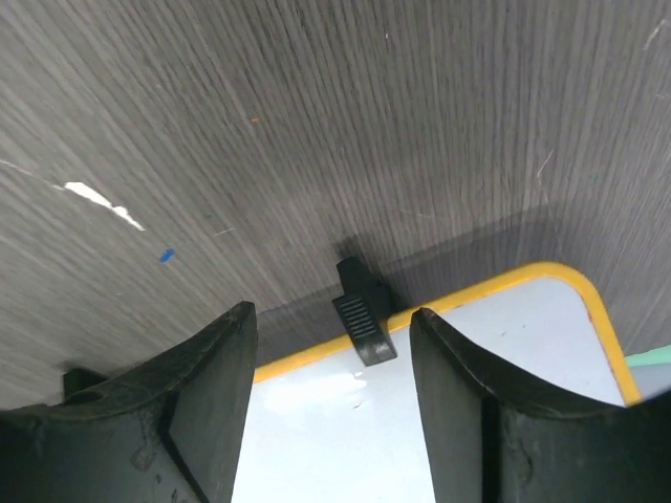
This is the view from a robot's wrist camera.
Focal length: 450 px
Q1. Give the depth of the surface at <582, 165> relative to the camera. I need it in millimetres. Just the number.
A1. 162

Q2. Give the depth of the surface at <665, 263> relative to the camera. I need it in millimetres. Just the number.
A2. 232

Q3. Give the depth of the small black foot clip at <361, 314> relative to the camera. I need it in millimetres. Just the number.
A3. 170

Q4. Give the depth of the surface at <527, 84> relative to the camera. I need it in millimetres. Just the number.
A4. 131

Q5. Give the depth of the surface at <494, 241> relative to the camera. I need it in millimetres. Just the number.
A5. 190

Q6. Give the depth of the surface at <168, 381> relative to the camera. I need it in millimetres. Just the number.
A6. 82

